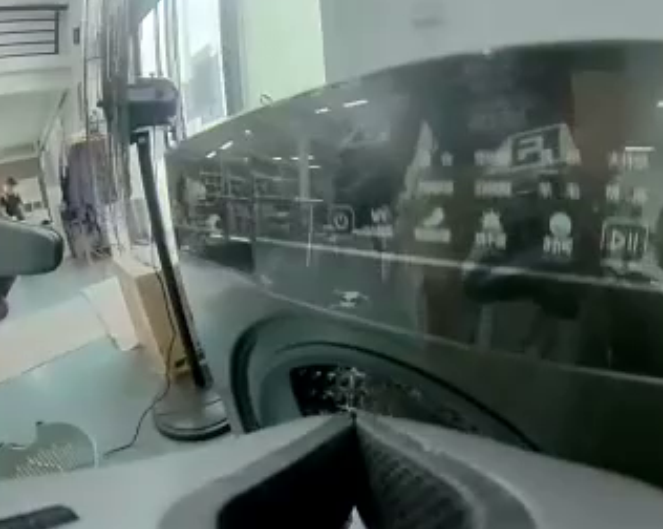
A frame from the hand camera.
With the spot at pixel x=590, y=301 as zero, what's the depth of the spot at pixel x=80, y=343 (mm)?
1444
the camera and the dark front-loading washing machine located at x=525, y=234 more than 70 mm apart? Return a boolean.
true
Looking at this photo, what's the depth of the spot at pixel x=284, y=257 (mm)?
206
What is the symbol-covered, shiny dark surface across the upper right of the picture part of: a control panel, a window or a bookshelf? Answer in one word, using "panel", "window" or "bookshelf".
Panel
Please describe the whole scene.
A close, tilted view shows the front of a dark appliance with a glossy touch panel of lit icons and a round door below it, with parts of the gripper along the bottom edge. To the left, a black pole on a round base stands on a pale floor near a tan box, with a bright window behind. Farther back on the left, what looks like hanging clothing and a person can be seen in a large indoor space.
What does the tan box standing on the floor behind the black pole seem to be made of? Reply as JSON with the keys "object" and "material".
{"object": "tan box", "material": "cardboard"}
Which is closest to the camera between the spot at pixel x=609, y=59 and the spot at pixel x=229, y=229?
spot at pixel x=609, y=59
